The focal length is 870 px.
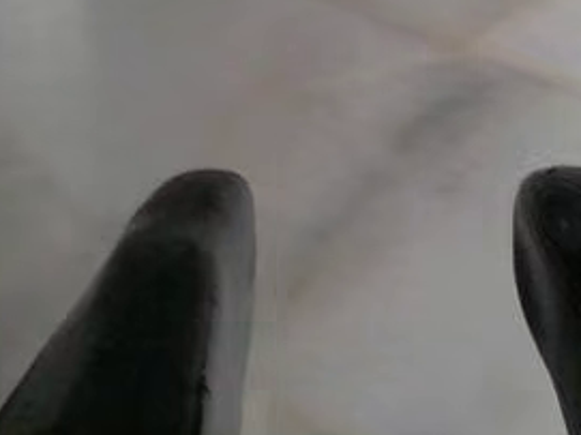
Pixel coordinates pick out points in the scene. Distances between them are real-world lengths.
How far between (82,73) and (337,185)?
27.8 cm

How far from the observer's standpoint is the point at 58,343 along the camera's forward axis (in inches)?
2.58

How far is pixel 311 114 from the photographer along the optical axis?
2.410 ft

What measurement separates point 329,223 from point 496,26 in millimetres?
211

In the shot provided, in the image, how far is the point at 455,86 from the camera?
0.70 metres

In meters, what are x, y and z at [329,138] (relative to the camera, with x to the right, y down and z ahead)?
(0.031, -0.067, 0.725)

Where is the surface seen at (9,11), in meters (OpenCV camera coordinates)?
(-0.274, -0.200, 0.820)

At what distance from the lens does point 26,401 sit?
0.06 meters

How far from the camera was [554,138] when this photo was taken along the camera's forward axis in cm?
68.2

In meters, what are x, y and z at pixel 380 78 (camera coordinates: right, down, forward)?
(0.074, -0.117, 0.719)

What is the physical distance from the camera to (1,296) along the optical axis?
819 mm

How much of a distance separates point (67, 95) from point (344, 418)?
39.2cm

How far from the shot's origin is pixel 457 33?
0.70 m

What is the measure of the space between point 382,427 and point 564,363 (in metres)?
0.61

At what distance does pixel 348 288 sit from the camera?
27.52 inches

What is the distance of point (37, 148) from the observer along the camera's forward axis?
2.677 feet
